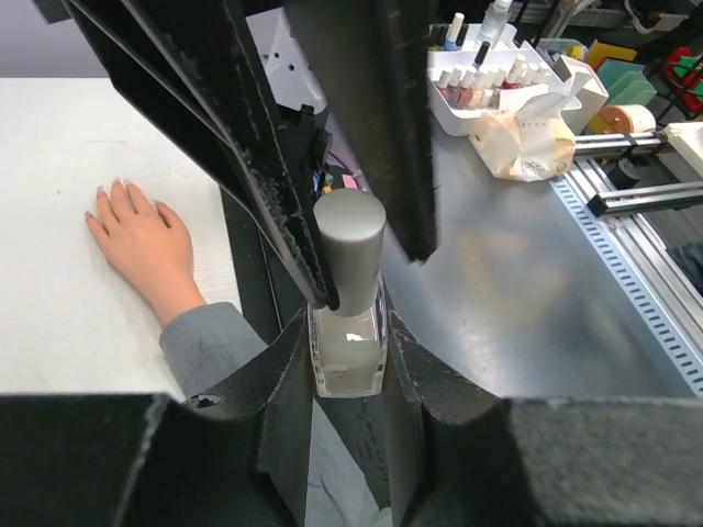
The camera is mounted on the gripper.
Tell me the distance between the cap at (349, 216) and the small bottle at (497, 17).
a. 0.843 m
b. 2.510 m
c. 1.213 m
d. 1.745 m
a.
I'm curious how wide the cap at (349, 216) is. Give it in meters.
0.012 m
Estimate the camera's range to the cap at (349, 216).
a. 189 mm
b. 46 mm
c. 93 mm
c.
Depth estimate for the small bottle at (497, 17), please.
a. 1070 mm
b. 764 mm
b.
